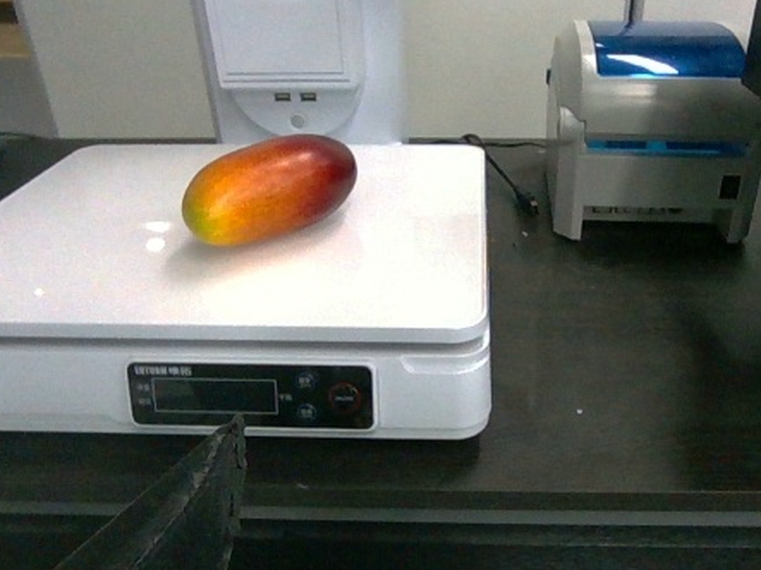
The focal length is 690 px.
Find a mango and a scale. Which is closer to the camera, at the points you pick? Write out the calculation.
Mango: at (277, 186), depth ~ 41.5 cm
Scale: at (102, 356), depth ~ 36.9 cm
Depths: 36.9 < 41.5
Closer: scale
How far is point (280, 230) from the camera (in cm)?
43.0
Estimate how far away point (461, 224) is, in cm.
46.8
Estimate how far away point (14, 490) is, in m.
0.38
